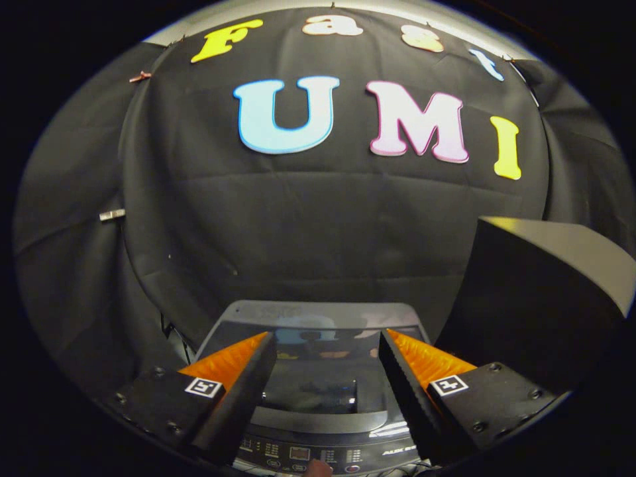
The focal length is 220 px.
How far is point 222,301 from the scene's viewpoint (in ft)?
2.466

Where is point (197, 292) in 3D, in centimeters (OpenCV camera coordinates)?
(-48.1, 23.7, 74.0)

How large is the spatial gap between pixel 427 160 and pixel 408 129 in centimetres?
13.0

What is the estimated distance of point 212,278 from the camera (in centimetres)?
71.3

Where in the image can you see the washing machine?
(324, 424)

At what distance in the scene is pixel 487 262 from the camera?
9.04 inches

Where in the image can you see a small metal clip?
[111,214]

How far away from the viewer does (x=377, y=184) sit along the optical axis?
0.617 m

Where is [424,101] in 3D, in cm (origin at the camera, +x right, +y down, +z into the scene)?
(34.1, -52.6, 51.1)

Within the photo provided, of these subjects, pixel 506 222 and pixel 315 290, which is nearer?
pixel 506 222

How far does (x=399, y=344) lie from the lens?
11.4 cm

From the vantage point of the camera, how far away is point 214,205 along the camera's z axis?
2.015ft

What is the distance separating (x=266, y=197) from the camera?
618 mm

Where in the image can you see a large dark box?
[537, 305]

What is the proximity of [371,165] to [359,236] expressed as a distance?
25.4 centimetres

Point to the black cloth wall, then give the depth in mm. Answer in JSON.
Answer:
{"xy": [324, 218], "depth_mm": 647}

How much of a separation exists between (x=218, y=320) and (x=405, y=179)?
0.654 meters

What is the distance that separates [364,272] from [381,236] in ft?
0.500

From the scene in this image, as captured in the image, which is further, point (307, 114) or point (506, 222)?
point (307, 114)

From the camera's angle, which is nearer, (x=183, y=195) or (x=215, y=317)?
(x=183, y=195)

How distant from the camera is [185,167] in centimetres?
56.8

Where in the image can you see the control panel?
(324, 456)
